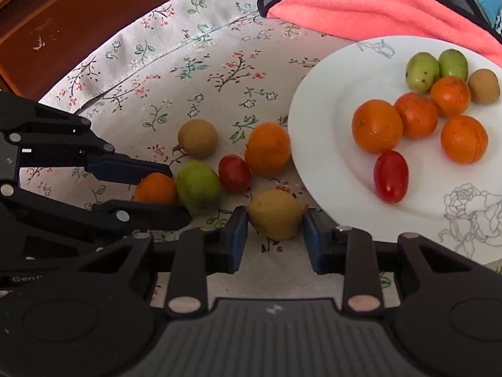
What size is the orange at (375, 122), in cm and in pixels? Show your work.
Real size ≈ 3.3 cm
Opposite edges: (367, 100), (385, 151)
Apparent size = √((385 - 367)² + (151 - 100)²) = 54 px
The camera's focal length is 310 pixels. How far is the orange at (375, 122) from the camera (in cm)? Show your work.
Distance from the camera = focal length × real size / apparent size = 310 × 3.3 / 54 = 18.9 cm
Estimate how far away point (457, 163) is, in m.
0.173
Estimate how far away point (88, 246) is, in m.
0.111
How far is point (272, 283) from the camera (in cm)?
15.2
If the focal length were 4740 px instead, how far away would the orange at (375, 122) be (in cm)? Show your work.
Distance from the camera = focal length × real size / apparent size = 4740 × 3.3 / 54 = 289.7 cm
